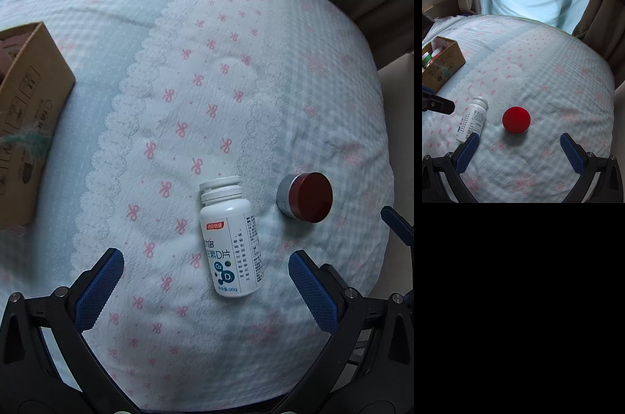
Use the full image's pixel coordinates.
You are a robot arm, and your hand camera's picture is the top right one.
- required jaw opening for the red-lidded jar at (516, 120): 5.2 cm
- farther from viewpoint the bottle at (472, 119) vs the bedspread at (550, 77): The bedspread
- point-to-point distance the red-lidded jar at (516, 120)–the bottle at (472, 119): 8.5 cm
